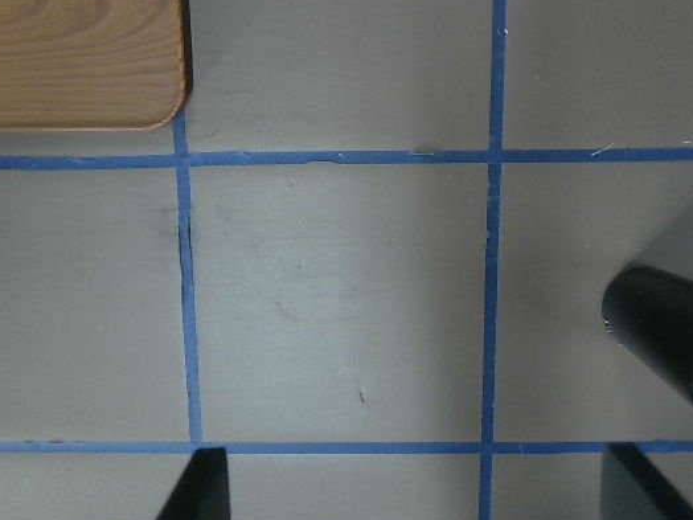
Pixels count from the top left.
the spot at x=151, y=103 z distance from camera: 0.462 m
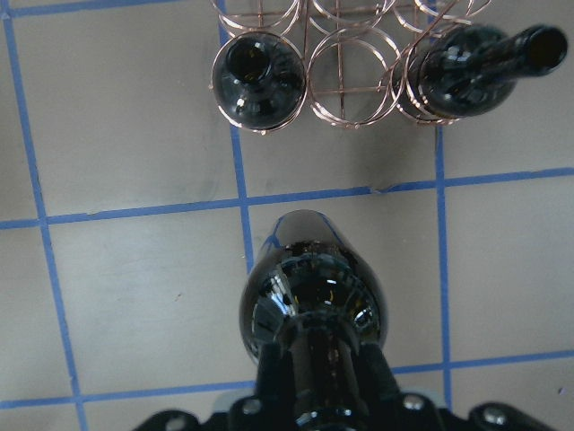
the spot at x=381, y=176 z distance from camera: 0.497 m
